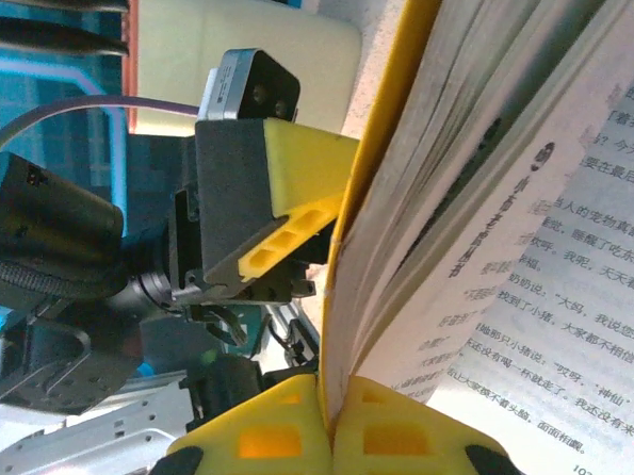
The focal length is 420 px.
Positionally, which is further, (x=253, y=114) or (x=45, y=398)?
(x=45, y=398)

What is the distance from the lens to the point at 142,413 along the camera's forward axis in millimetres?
393

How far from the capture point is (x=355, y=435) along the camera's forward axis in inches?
2.59

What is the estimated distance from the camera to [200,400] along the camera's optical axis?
0.40 meters

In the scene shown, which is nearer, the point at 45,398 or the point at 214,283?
the point at 214,283

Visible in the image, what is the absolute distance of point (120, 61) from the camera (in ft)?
1.76

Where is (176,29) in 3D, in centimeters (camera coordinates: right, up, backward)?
(-10.9, 16.2, -32.7)

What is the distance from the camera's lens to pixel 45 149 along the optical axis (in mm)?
550

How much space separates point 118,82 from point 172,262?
485mm

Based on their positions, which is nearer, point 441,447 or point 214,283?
point 441,447

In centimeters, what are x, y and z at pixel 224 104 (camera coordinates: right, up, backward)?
(-4.6, 6.7, -21.1)

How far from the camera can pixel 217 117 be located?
0.21m

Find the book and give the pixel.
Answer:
(485, 189)

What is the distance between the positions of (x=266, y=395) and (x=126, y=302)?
0.18 meters

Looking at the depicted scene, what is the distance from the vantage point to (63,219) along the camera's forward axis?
19.9 centimetres

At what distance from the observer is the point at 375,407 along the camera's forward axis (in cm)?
7.5

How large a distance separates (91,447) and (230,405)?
0.12m

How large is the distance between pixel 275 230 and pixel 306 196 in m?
0.01
